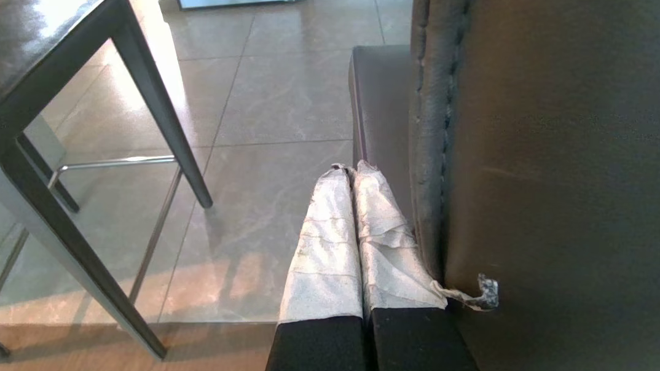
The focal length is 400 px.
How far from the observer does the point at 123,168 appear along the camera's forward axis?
3.596 feet

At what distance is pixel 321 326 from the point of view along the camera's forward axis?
78 mm

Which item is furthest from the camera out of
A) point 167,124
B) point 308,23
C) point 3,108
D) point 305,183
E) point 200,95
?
point 308,23

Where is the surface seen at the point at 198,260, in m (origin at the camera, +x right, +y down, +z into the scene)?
(-0.299, 0.171, 0.896)

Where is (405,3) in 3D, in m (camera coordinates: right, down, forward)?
(0.318, -0.761, 1.713)

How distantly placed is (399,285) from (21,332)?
3.250 feet

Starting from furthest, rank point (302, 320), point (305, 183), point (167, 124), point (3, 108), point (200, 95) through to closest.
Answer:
point (200, 95), point (305, 183), point (167, 124), point (3, 108), point (302, 320)

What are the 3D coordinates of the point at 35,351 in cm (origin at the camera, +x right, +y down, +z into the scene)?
(-58.9, 33.2, 75.5)

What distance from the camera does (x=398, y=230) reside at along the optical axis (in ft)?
0.338

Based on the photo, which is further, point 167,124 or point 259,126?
point 259,126

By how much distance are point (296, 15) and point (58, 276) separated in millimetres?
1304

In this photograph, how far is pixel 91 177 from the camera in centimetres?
107.3

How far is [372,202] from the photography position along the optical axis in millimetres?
111

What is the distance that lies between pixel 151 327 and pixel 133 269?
6.18 inches

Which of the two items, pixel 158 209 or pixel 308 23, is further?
pixel 308 23

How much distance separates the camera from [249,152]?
44.53 inches

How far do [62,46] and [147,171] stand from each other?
23.42 inches

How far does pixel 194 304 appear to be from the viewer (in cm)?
82.2

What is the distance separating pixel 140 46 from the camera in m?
0.713

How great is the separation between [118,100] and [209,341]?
0.928m

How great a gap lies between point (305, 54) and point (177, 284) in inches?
37.66

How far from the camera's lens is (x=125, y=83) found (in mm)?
1377
